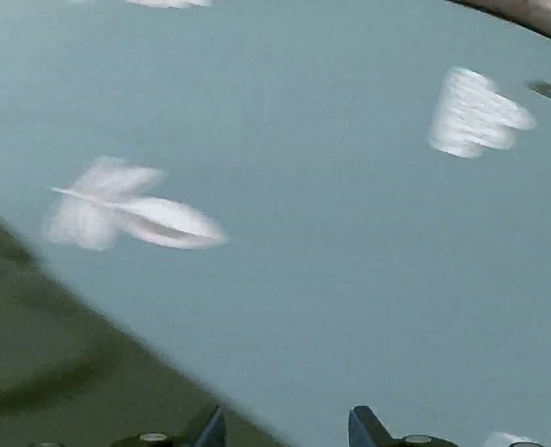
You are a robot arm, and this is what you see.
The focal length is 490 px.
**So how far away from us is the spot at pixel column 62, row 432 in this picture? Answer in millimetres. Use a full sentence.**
The estimated depth of the spot at pixel column 62, row 432 from the camera is 204 millimetres.

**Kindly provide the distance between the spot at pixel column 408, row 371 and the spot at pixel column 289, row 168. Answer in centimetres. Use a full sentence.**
The actual distance between the spot at pixel column 408, row 371 and the spot at pixel column 289, row 168 is close to 15.8 centimetres.

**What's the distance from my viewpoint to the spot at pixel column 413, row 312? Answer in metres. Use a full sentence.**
The distance between the lens and the spot at pixel column 413, row 312 is 0.258 metres.

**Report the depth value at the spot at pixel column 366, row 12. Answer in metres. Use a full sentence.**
Along the camera's viewing axis, the spot at pixel column 366, row 12 is 0.507 metres out.

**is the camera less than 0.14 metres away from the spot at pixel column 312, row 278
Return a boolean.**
false

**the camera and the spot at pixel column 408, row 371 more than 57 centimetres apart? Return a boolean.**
false

